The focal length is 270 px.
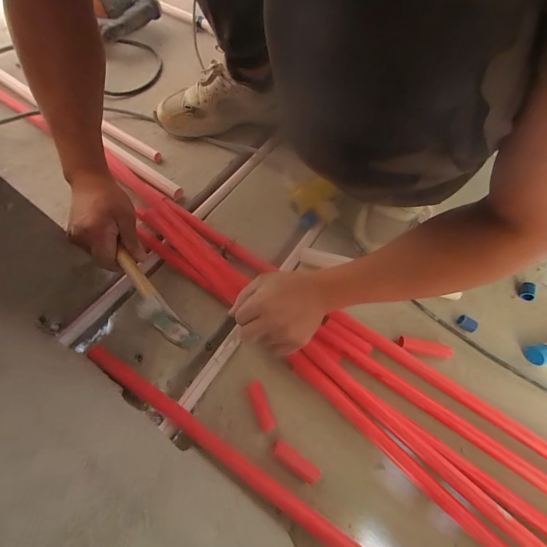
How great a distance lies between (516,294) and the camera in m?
0.455

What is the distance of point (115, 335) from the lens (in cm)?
40.4

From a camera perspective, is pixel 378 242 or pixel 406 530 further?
pixel 378 242

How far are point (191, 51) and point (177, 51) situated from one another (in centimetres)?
4.0

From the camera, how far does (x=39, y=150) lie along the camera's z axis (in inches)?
21.54

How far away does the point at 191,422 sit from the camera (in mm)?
351

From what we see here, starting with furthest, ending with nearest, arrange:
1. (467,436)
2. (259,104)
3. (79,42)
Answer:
1. (259,104)
2. (467,436)
3. (79,42)

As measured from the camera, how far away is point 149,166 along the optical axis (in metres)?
0.534

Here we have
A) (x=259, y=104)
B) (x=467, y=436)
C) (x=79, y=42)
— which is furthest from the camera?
(x=259, y=104)

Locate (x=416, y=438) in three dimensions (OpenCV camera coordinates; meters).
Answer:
(0.175, 0.202, 0.336)

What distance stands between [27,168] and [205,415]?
564 mm

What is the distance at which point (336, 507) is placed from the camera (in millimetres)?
327

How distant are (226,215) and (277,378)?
295mm

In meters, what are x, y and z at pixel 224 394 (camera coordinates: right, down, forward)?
(-0.067, 0.166, 0.376)

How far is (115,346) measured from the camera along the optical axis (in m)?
0.398

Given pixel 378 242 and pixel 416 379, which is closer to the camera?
pixel 416 379

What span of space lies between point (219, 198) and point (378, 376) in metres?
0.402

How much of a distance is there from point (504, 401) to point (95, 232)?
0.572 meters

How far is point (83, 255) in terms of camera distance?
1.414ft

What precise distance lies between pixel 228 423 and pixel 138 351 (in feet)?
0.555

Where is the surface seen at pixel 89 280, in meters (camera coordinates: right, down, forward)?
(-0.298, 0.011, 0.443)

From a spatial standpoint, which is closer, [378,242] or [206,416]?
[206,416]

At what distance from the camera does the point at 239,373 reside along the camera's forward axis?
389 millimetres
